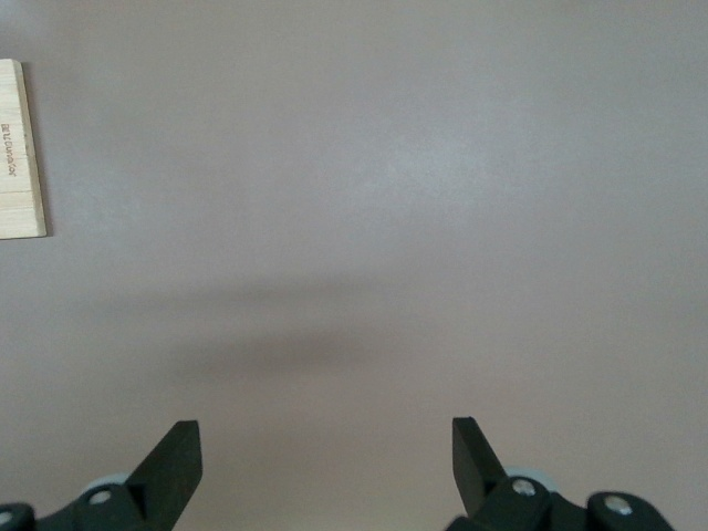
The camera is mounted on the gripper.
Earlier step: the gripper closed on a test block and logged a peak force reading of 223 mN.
Q1. What depth does the camera see the cutting board at pixel x=19, y=151 at? Tell me briefly.
A1. Somewhere near 0.584 m.

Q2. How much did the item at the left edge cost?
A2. Can't tell from the photo

Q3. From the camera, how far is the spot at pixel x=599, y=272? Tell me briefly.
A3. Depth: 0.594 m.

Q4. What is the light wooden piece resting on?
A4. A plain greyish surface

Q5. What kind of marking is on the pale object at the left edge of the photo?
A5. Small reddish-brown lettering

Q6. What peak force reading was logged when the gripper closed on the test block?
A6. The logged peak force reading was 223 mN.

Q7. Depth of the spot at pixel x=80, y=279 from the viewer? Tell me briefly.
A7. 0.617 m from the camera.

